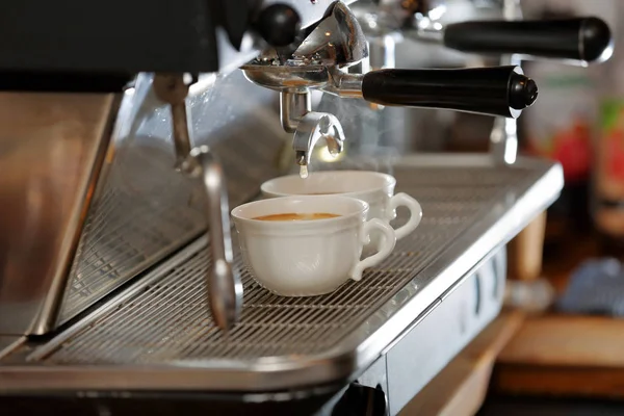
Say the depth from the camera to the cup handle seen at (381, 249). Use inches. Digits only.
47.2
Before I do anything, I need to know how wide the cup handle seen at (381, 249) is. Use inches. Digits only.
0.8
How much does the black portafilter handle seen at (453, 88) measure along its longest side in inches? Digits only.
4.5
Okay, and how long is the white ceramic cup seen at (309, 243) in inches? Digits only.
4.1
